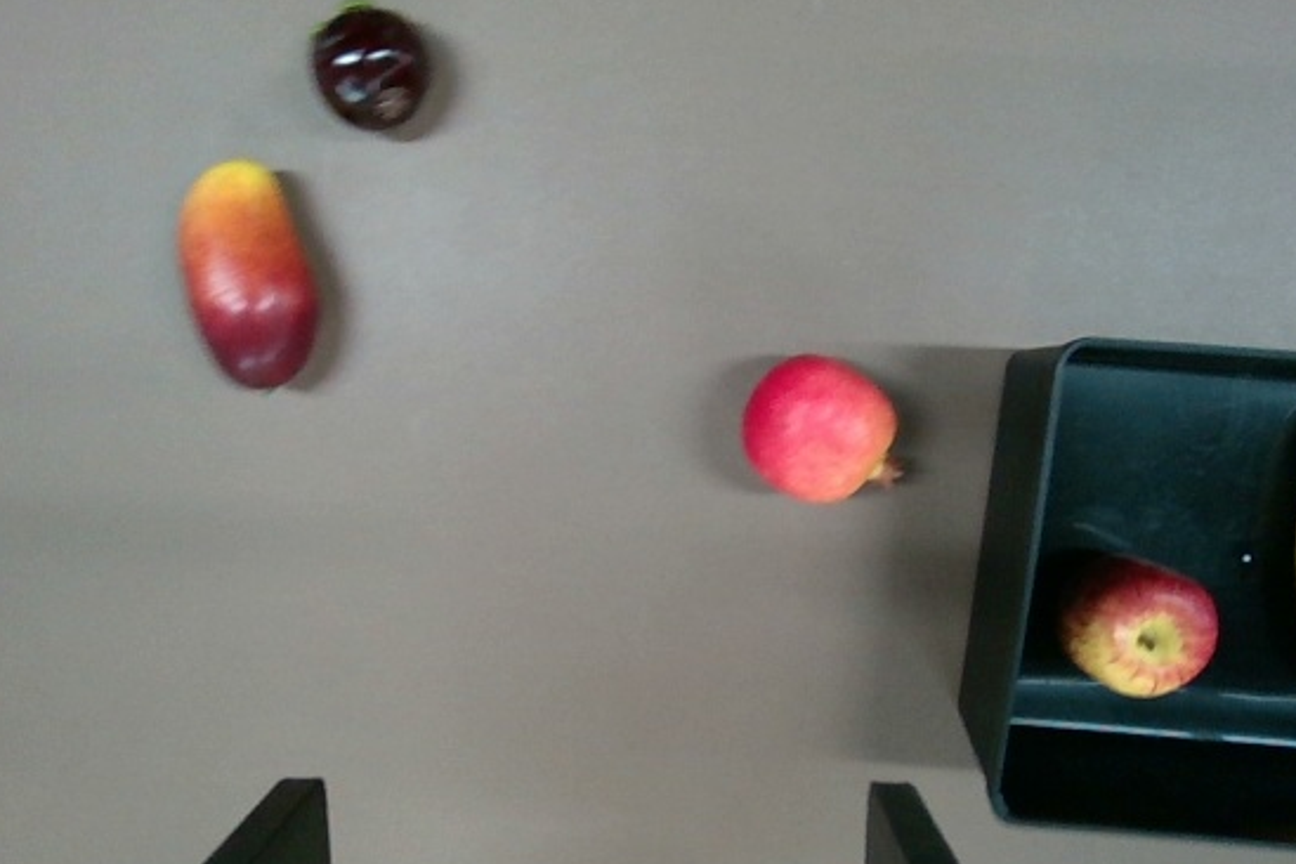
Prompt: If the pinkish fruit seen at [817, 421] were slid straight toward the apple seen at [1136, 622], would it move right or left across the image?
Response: Right.

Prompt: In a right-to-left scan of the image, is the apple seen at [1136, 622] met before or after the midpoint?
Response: Before.

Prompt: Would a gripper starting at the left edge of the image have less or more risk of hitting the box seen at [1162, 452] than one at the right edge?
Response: Less.

